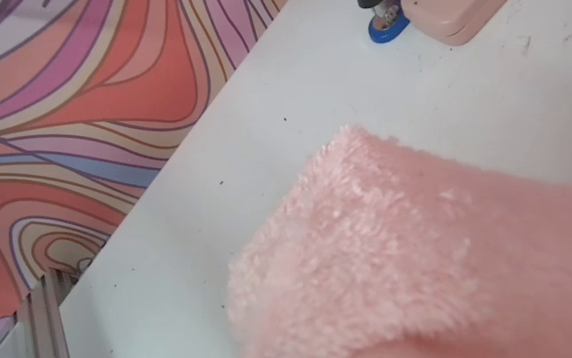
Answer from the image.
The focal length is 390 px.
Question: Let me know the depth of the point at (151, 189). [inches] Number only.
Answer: 20.0

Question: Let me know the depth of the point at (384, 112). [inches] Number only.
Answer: 13.3

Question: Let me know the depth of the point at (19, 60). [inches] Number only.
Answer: 18.0

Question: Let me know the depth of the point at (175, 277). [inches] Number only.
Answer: 16.3

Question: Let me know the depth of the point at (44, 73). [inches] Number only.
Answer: 18.6

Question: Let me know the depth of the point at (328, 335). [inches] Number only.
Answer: 2.7

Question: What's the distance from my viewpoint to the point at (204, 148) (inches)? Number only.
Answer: 18.8

